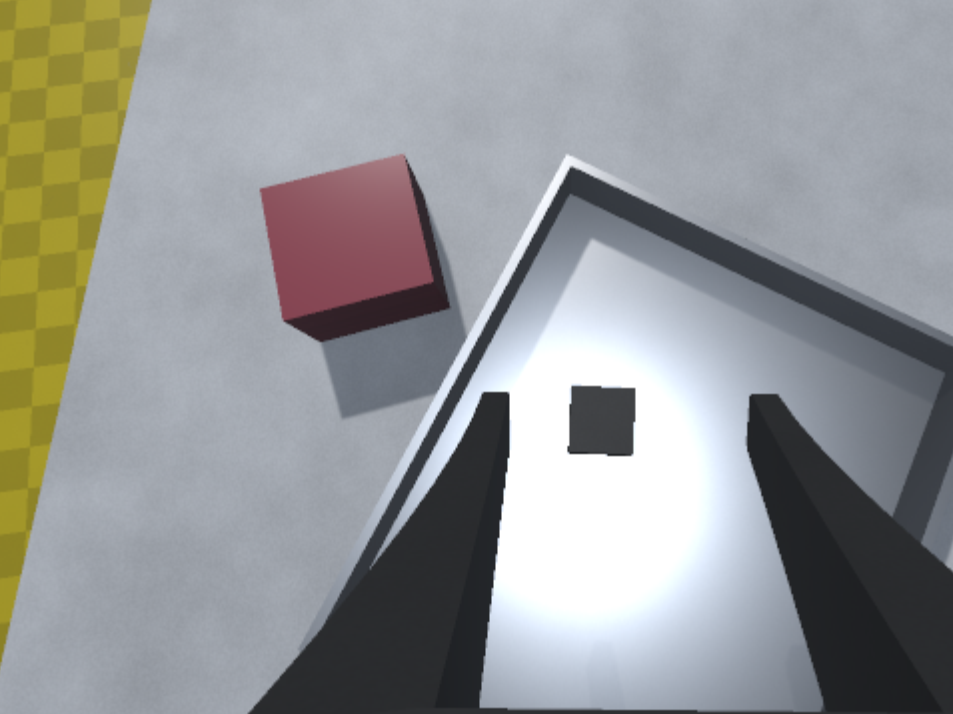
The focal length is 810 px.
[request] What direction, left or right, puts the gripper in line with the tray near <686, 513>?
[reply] right
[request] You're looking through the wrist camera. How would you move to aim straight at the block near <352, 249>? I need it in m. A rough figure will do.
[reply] left 0.07; up 0.01
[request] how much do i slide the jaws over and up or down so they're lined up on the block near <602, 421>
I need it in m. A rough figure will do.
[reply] left 0.00; down 0.03
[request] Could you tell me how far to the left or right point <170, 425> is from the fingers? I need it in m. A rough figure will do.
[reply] left 0.13
